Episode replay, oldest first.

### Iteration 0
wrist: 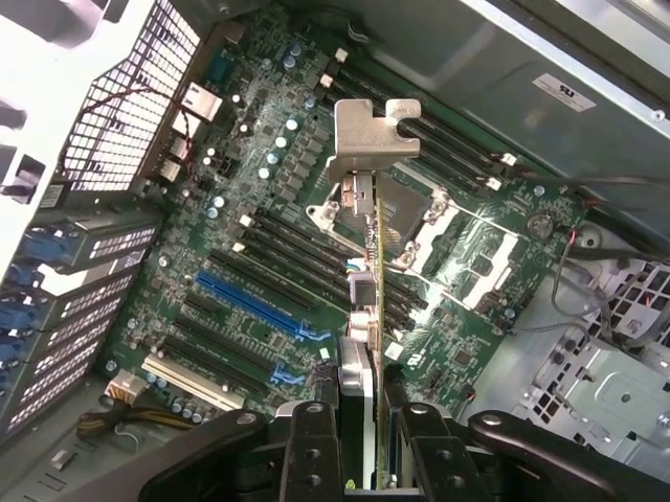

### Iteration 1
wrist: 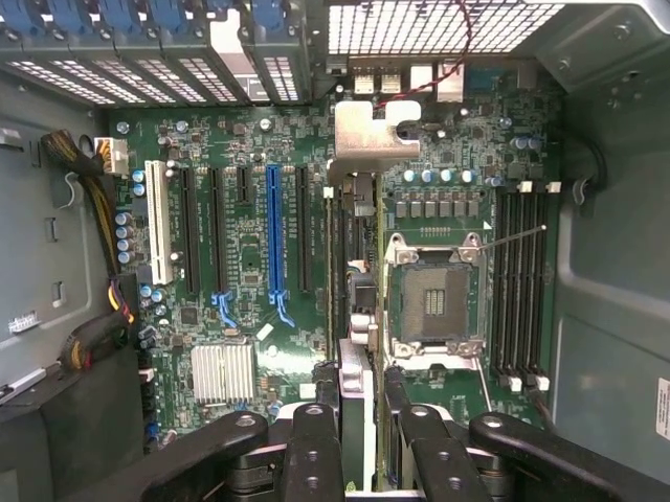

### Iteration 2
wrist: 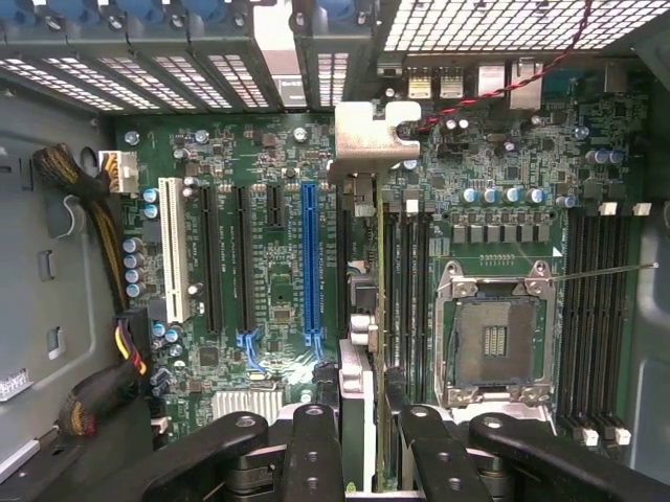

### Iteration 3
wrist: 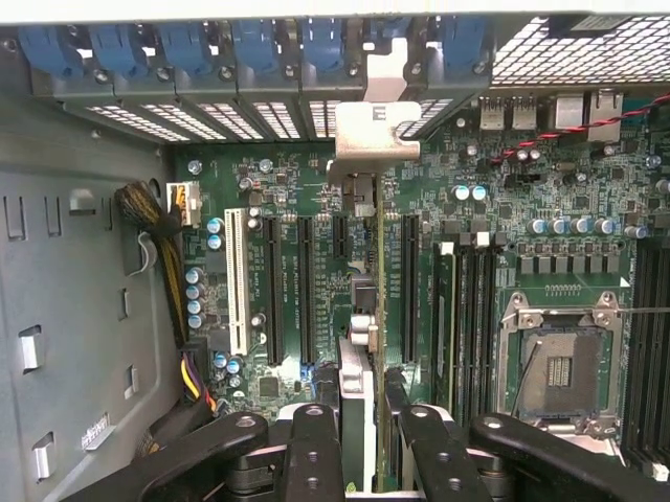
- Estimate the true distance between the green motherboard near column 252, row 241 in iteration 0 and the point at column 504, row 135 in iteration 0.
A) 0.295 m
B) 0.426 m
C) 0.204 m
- C
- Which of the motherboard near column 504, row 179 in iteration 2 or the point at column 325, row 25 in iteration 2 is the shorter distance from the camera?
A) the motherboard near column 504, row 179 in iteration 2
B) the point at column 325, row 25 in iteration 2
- B
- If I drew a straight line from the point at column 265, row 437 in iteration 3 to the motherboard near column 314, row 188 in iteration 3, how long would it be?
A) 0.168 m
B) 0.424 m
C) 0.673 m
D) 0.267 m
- A
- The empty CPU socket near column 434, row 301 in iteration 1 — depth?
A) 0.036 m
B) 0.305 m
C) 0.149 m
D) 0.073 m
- B
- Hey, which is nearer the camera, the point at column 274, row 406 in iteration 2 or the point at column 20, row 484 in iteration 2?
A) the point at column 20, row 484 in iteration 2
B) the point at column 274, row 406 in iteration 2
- A
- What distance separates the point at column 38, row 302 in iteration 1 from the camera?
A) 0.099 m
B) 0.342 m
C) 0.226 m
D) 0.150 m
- C
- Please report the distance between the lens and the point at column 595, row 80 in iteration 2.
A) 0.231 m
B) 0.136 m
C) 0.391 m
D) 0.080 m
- A
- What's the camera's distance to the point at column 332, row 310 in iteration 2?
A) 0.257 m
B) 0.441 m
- A
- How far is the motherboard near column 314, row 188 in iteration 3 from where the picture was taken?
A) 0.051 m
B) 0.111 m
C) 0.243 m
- C
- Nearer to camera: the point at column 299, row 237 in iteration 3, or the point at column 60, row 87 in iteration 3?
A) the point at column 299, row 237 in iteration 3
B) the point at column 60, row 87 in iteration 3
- B
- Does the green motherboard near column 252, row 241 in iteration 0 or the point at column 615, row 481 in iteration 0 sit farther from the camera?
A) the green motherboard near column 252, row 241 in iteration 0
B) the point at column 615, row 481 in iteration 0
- A
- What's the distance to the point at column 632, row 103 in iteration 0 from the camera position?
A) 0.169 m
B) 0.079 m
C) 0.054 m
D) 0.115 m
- A
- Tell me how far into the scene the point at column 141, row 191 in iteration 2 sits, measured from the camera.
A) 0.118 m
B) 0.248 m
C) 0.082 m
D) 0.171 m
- B
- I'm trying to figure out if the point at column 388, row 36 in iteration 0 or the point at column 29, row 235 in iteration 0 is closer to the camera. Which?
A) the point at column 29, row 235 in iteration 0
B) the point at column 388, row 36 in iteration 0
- A
